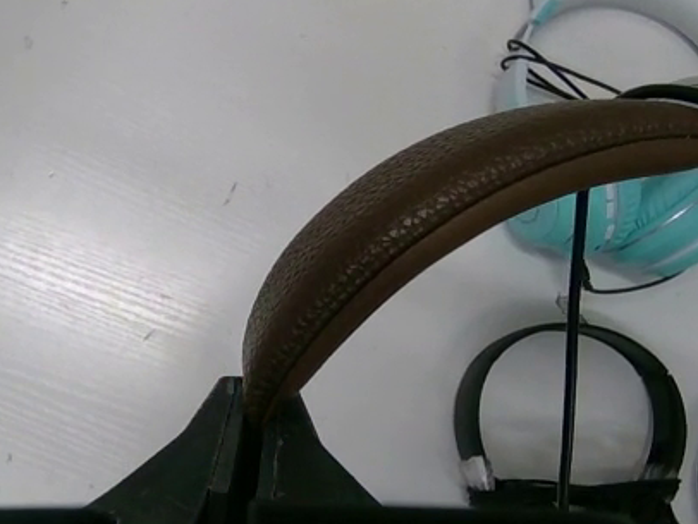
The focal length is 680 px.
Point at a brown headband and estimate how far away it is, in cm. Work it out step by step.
Location: (487, 169)
Opposite edges: (244, 335), (658, 103)
Size in pixels = sqrt((658 - 244)^2 + (335 - 103)^2) = 475 px
Physical size ≈ 7.7 cm
Depth = focal length * physical size / size in pixels = 680 * 7.7 / 475 = 11.0 cm
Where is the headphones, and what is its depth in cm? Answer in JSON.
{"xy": [662, 224], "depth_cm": 38.5}
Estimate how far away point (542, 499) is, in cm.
38.9
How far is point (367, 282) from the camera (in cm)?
10.5
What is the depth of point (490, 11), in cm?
44.6
